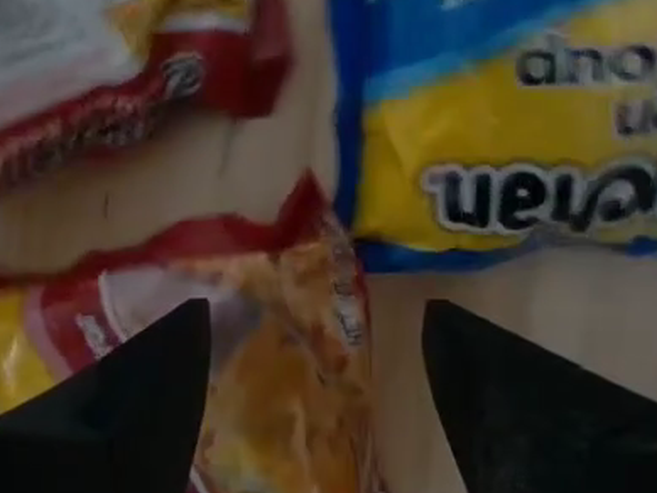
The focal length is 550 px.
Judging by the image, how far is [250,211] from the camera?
0.465 ft

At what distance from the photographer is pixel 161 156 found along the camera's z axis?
14.2 centimetres

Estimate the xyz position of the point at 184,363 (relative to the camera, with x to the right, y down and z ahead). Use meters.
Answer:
(-0.022, 0.018, 0.081)

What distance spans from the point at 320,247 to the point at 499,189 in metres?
0.036

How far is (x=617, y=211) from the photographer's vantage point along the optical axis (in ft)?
0.360

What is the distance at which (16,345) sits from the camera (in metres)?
0.117

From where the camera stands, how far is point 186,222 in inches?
4.83

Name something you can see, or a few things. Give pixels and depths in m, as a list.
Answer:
- blue-and-yellow packet (578, 112): 0.099 m
- red-and-yellow packet (274, 380): 0.111 m

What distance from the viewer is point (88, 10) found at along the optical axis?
0.352 ft

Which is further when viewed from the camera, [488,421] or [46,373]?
[46,373]

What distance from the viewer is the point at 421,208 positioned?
0.368 ft

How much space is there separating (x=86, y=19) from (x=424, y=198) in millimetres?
78

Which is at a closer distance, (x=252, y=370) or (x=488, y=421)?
(x=488, y=421)

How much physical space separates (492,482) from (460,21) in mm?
77

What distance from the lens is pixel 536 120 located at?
0.101 metres

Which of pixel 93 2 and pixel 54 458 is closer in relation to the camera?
pixel 54 458

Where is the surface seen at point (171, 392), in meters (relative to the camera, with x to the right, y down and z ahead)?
(-0.022, 0.020, 0.075)
